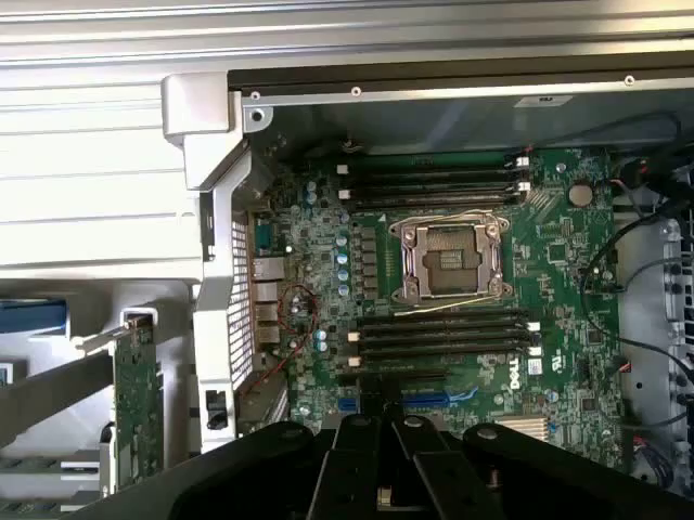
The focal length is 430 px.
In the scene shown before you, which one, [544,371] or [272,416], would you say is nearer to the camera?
[272,416]

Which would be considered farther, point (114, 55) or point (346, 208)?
point (114, 55)

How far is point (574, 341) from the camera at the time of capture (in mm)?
360

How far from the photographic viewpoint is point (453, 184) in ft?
1.174

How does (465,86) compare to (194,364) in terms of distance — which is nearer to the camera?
(465,86)

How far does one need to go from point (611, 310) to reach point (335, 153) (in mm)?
267

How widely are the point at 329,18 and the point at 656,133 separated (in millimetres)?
278

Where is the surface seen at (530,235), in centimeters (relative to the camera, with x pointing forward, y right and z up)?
(35.9, 15.6, 2.5)

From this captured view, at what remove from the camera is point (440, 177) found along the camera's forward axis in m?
0.358

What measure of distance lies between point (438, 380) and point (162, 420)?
0.235 meters

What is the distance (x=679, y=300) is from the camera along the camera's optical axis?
13.74 inches

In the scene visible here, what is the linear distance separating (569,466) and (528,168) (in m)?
0.300

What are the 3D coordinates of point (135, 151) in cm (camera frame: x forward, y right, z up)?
(38.0, -18.9, 10.2)

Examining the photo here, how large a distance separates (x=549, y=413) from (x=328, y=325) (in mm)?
202

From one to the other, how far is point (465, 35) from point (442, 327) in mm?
252

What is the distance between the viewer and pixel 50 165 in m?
0.381

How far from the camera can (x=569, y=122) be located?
290 millimetres

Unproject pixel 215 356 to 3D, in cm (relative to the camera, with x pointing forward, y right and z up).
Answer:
(21.0, -6.4, -4.5)

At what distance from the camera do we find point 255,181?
0.263m

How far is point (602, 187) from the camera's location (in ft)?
1.177

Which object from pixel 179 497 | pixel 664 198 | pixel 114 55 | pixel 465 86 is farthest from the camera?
pixel 114 55

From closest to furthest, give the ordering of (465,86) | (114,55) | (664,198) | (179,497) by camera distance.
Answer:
(179,497) < (465,86) < (664,198) < (114,55)

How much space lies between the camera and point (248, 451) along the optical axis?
9.3cm
